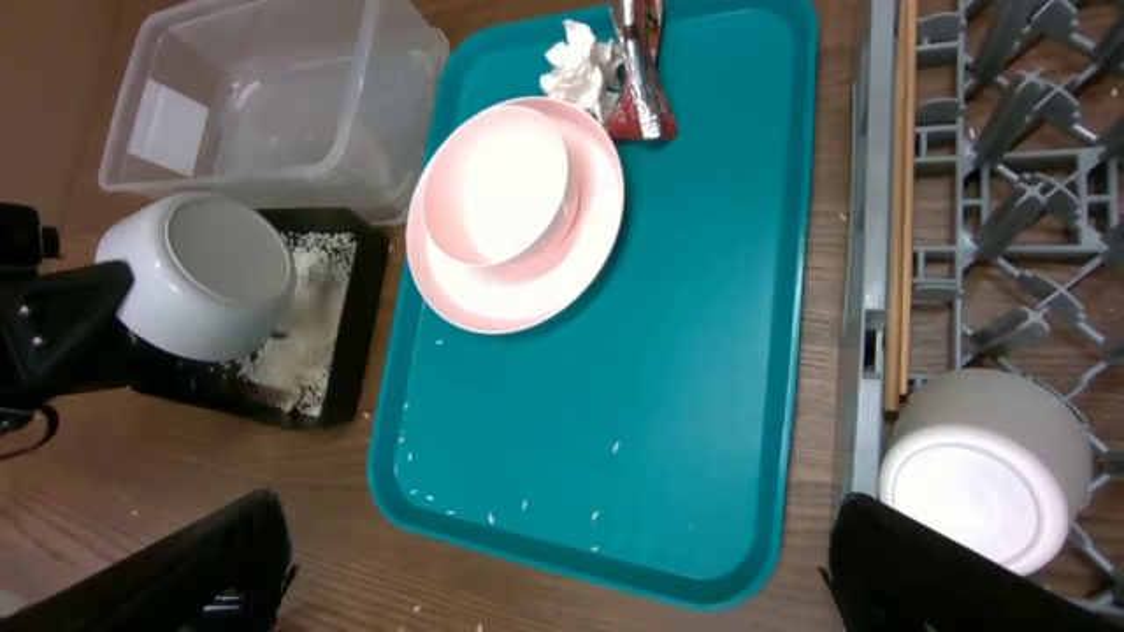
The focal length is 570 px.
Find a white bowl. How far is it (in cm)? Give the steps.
Position in the image: (204, 253)
Endpoints: (169, 198), (232, 356)
Size in pixels = sqrt((232 - 169)^2 + (356 - 198)^2) = 170 px
Actual size: about 10.7 cm
Distance from the camera = focal length * actual size / size in pixels = 570 * 10.7 / 170 = 35.9 cm
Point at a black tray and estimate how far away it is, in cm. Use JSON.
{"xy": [204, 385], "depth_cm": 56.4}
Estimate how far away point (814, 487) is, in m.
0.324
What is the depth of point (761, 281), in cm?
35.8
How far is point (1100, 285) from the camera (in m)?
0.286
